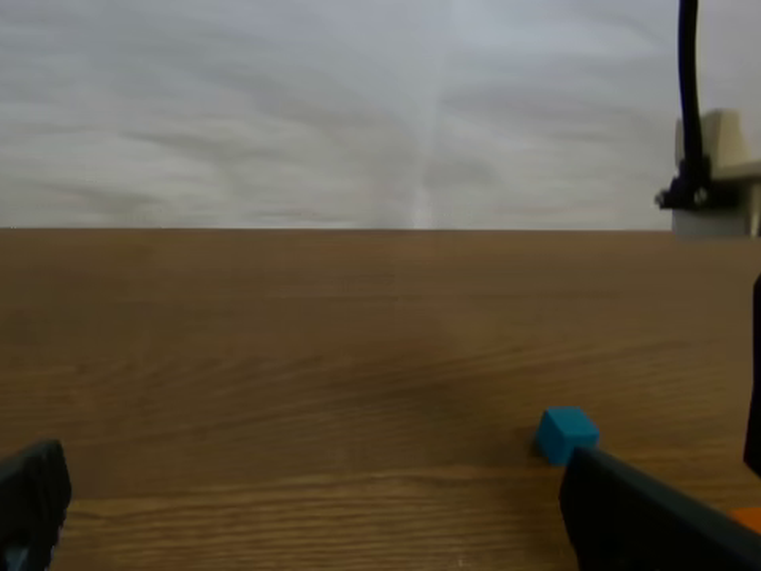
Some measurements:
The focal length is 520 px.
| fingertip distance (the cube at column 568, row 430) | 29.6 cm |
